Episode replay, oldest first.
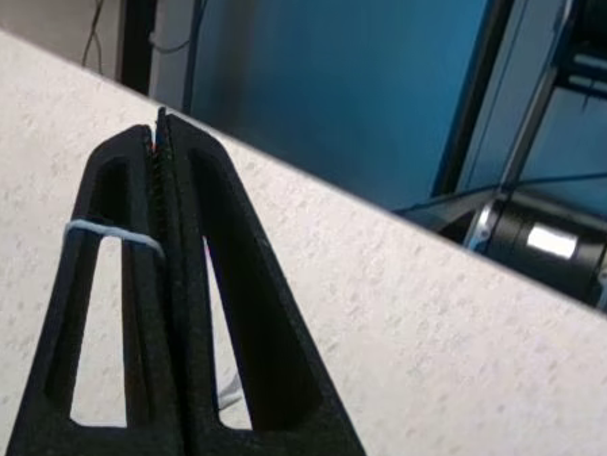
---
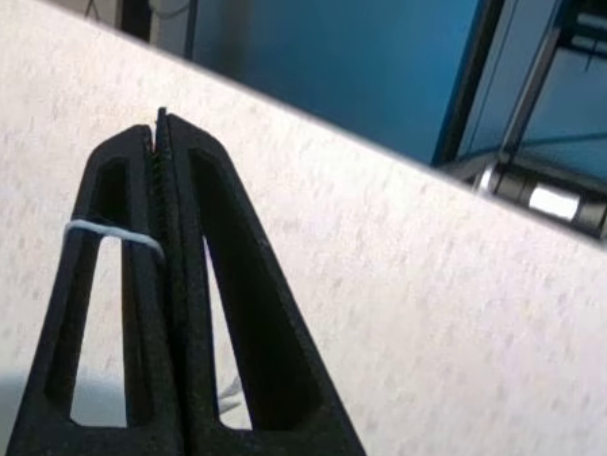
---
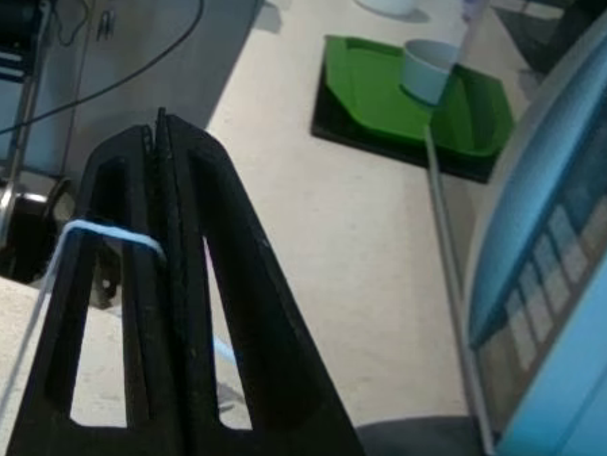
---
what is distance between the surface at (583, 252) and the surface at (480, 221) 0.104 meters.
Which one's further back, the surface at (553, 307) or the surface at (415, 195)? The surface at (415, 195).
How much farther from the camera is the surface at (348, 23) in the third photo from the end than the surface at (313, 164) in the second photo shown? 1.187 meters.
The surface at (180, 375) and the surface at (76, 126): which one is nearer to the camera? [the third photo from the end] The surface at (180, 375).
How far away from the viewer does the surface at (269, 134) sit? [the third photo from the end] 1.850 meters.
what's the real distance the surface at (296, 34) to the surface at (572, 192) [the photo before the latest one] 0.755 meters.
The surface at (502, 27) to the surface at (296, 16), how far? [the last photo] 0.514 meters.
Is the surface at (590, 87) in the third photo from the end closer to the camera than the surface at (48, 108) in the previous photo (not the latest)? No.
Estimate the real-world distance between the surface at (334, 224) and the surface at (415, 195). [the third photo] 0.121 meters.
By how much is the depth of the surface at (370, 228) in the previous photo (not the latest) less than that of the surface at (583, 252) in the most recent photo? 0.078 meters.
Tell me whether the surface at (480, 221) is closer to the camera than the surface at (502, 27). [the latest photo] Yes.
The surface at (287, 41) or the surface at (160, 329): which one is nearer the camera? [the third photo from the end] The surface at (160, 329).
